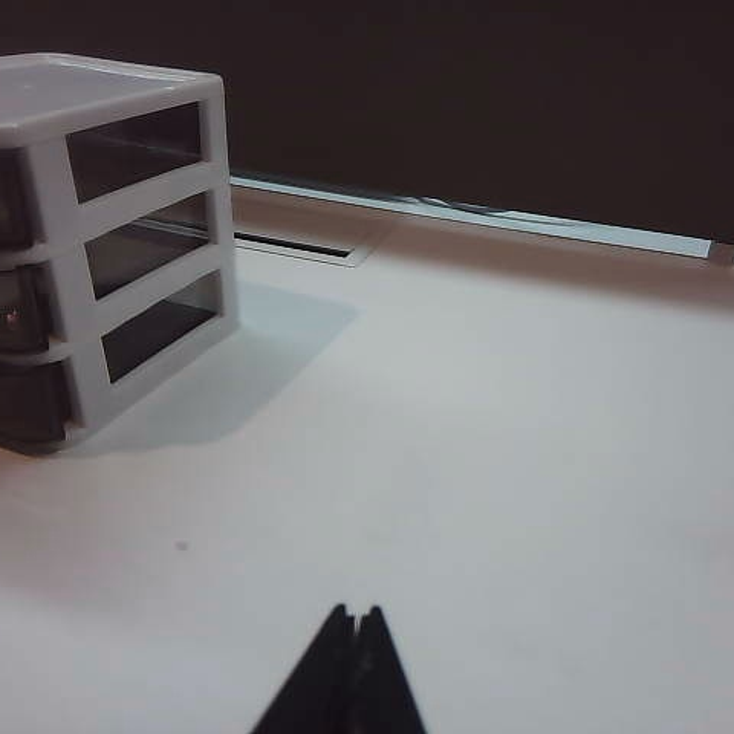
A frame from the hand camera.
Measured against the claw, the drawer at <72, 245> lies left.
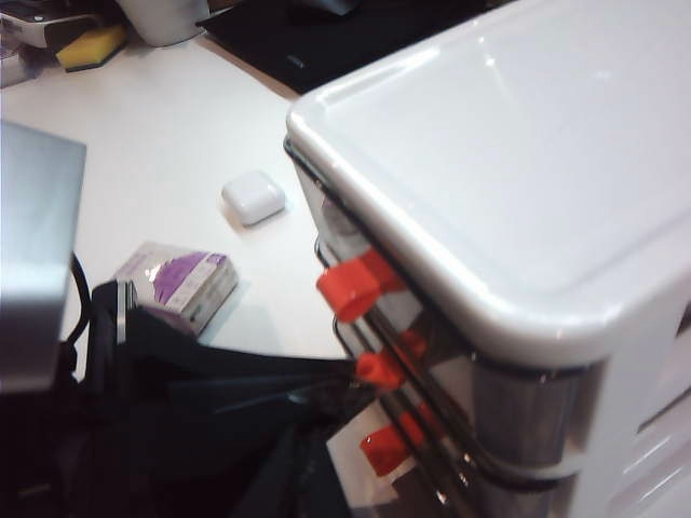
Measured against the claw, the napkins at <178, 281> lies left.
